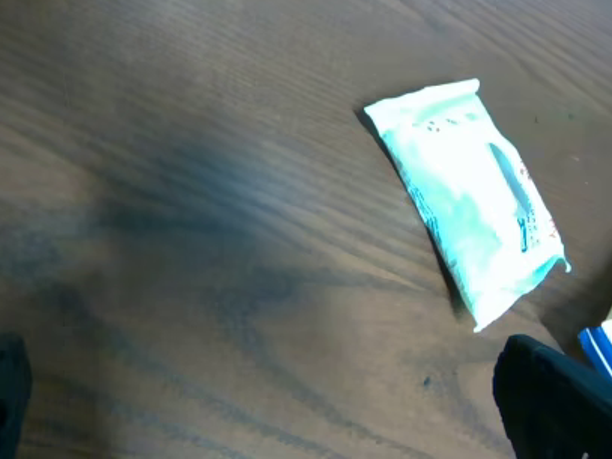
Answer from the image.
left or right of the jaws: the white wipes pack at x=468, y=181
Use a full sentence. With respect to the fingers, the white wipes pack at x=468, y=181 is located on the right.
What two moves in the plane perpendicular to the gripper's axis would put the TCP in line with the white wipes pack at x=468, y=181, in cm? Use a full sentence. The sideways and vertical offset from the gripper's axis to the white wipes pack at x=468, y=181 is 10.6 centimetres to the right and 3.2 centimetres down.
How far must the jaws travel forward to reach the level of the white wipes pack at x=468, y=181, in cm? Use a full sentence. The axial distance from the jaws to the white wipes pack at x=468, y=181 is 15.2 centimetres.
